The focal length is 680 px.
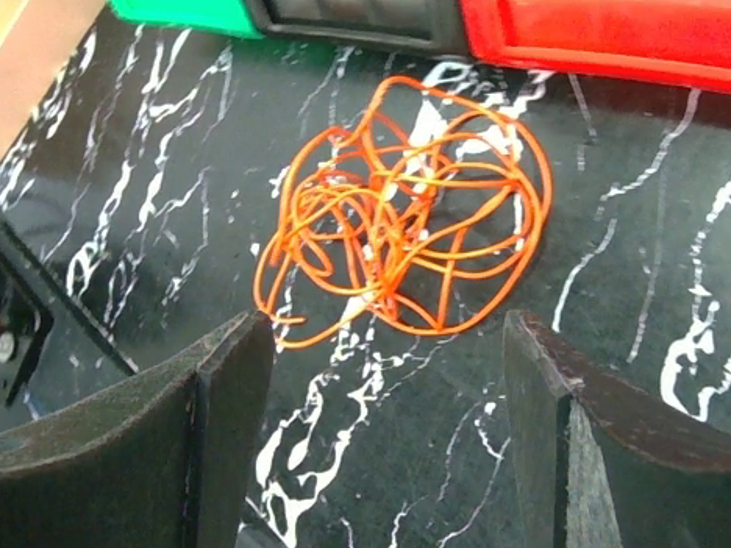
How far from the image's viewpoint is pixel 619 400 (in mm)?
90

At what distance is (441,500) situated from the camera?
25.3 centimetres

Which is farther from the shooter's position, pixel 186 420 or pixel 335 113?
pixel 335 113

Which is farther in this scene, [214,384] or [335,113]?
[335,113]

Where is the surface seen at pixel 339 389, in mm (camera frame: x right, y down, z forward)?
(-10, 48, 290)

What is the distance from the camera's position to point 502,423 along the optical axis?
0.241m

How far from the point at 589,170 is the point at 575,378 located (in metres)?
0.151

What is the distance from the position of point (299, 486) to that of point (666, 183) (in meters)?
0.194

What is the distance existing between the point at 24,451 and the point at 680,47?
0.184 metres

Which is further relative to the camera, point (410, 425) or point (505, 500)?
point (410, 425)

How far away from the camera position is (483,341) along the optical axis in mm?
250

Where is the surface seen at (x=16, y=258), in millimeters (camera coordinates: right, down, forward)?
(-241, -11, 488)

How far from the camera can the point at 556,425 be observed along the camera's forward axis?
9.2cm

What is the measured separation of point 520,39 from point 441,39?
0.032 m

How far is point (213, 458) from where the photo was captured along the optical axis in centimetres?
10.8

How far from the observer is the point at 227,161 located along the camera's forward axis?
0.357 m

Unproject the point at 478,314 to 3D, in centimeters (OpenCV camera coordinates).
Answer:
(4.2, 1.5, 24.9)

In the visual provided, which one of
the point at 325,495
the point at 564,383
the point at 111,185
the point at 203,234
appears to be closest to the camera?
the point at 564,383

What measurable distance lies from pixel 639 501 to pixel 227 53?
1.169 ft

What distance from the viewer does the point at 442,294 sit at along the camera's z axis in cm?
24.0

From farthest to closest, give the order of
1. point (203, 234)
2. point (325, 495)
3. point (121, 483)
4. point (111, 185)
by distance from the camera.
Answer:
point (111, 185), point (203, 234), point (325, 495), point (121, 483)

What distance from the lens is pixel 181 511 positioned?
95 millimetres

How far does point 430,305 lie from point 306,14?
13.1cm
